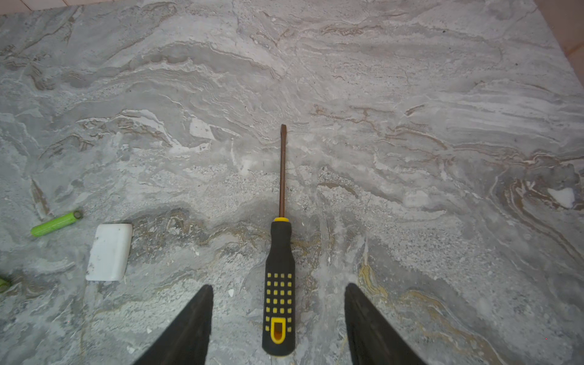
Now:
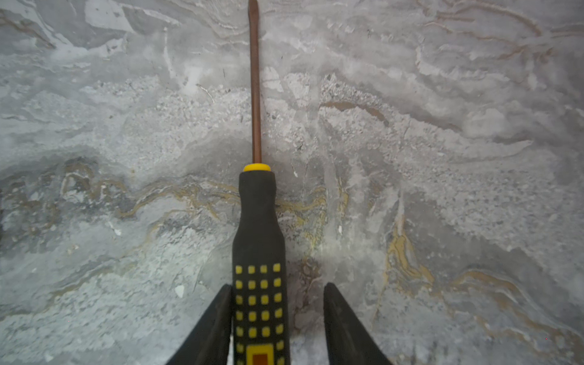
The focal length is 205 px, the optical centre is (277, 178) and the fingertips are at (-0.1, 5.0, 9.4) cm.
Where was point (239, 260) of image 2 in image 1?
[269, 270]
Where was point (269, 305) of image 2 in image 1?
[284, 296]
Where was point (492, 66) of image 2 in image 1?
[419, 165]
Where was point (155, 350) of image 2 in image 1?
[213, 331]
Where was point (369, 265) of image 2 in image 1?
[347, 283]
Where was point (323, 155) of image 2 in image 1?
[319, 213]
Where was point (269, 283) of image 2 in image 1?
[285, 284]
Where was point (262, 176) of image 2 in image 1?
[284, 224]
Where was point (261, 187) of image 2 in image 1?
[283, 230]
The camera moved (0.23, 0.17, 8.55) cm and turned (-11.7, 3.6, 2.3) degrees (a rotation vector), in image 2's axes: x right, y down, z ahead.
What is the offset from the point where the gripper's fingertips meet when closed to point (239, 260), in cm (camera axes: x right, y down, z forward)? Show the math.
Same point in image 1: (269, 270)
Lens distortion: small, but non-square pixels can throw off triangulation
Estimated depth ≈ 9.0 cm
Right of the camera ≈ -1.7 cm
Down from the camera ≈ 3.4 cm
From the fingertips = (right, down, depth) - fingertips = (-1.7, 3.4, 9.0) - (-0.1, 5.0, 9.4) = (-1.6, -1.6, -0.4) cm
Between the fingers? maybe
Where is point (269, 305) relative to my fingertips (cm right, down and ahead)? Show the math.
Same point in image 1: (284, 296)
Lens distortion: small
Without the rotation = (284, 296) rotated by (11.7, -3.6, -2.3) degrees = (275, 245)
Parallax in y = 245 - 305 = -60 px
Pixels from centre = 245 - 178 = 67 px
Depth = (focal length · move down - pixels from centre · move ahead) / parallax = (205 · 0.17 - 67 · 8.55) / (-60) = (34.85 - 572.85) / (-60) = -538 / (-60) = 9.0 cm
Right of the camera ≈ -0.3 cm
Down from the camera ≈ 5.2 cm
From the fingertips = (right, down, depth) - fingertips = (-0.3, 5.2, 9.0) - (-0.1, 5.0, 9.4) = (-0.2, 0.2, -0.4) cm
Between the fingers? yes
